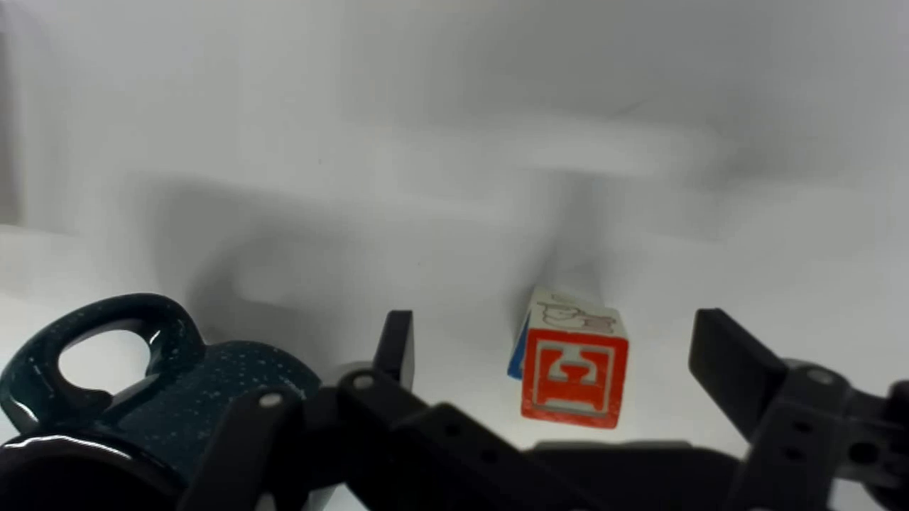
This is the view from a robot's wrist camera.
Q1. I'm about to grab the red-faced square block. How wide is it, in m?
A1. 0.029

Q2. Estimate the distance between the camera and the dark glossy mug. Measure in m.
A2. 0.157

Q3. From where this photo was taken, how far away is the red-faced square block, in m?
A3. 0.156

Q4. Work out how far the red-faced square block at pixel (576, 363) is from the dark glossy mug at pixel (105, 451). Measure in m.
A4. 0.144

